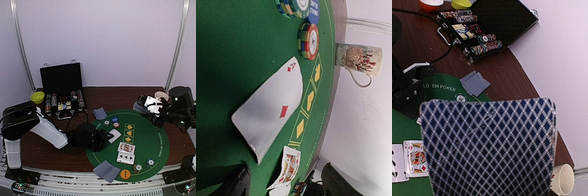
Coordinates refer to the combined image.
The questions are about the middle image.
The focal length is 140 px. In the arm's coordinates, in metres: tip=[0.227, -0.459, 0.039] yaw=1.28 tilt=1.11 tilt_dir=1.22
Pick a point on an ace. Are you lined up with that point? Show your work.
Ace: at (268, 108)
Going straight down, the gripper lands at: (259, 160)
Error right in the picture ≈ 0.019 m
Error up in the picture ≈ 0.040 m
Picture right, in the arm's axes = (cos(yaw), sin(yaw)) = (cos(1.28), sin(1.28)) = (0.287, 0.958)
Picture up, in the arm's axes = (-sin(yaw), cos(yaw)) = (-0.958, 0.287)
Move = error right * picture right + error up * picture up = 0.019 * (0.287, 0.958) + 0.040 * (-0.958, 0.287) = (-0.033, 0.030) m
New position = tip + move = (0.227, -0.459) + (-0.033, 0.030) = (0.194, -0.429) m
Distance to move = sqrt((-0.033)^2 + 0.030^2) = 0.045 m
Lined up (within 0.02 m)? 0.045 >= 0.02, so no
